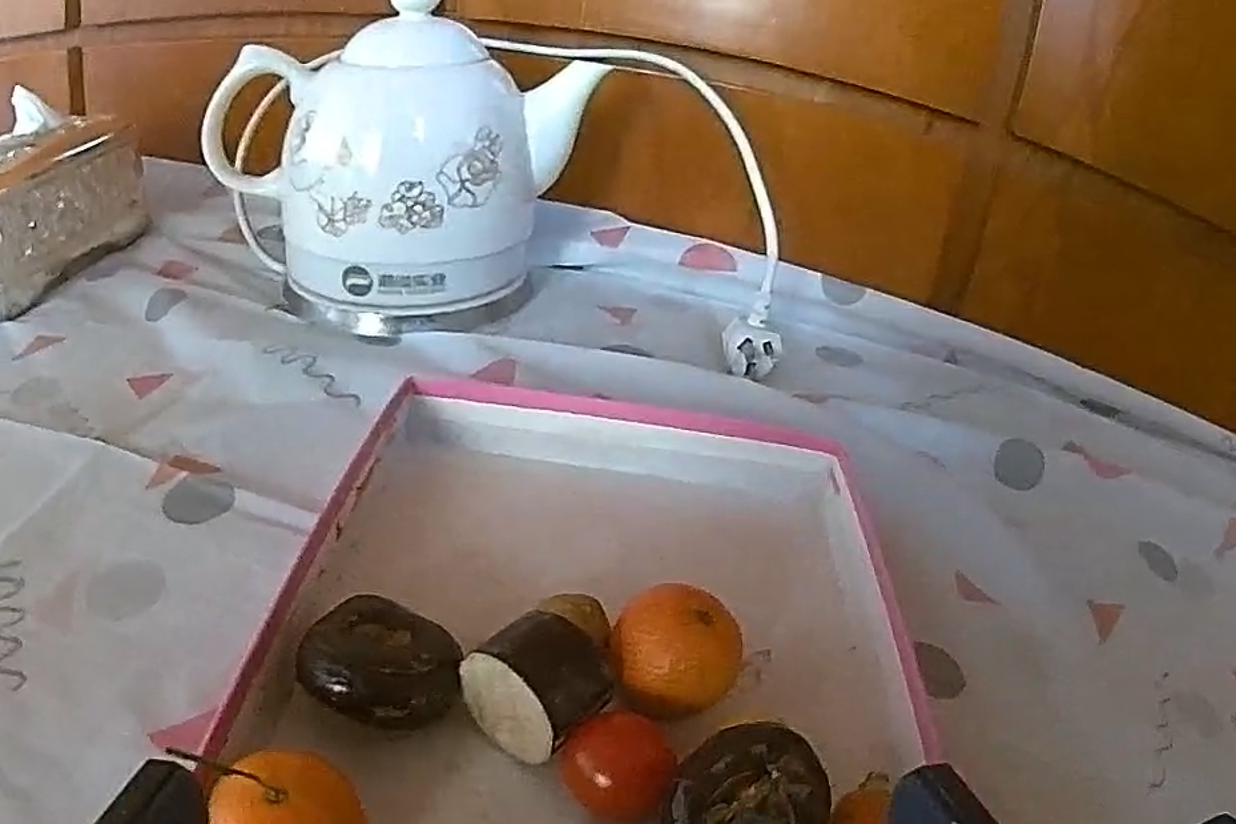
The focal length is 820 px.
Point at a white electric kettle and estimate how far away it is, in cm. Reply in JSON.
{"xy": [415, 171], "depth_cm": 38.7}
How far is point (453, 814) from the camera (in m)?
0.208
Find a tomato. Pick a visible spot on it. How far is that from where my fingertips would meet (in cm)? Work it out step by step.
Where the fingertips would meet: pixel (543, 736), depth ≈ 13.1 cm
Tomato: pixel (615, 759), depth ≈ 20.2 cm
Forward = object depth - fingertip depth = 20.2 - 13.1 = 7.1 cm
Right of the fingertips ≈ 1.8 cm
Down from the fingertips ≈ 2.5 cm
Straight-line distance = √(forward² + right² + down²) = √(7.1² + 1.8² + 2.5²) = 7.7 cm
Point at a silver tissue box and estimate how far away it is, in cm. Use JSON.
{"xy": [31, 206], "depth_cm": 42.8}
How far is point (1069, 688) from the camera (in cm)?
27.3
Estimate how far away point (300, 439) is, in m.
0.345
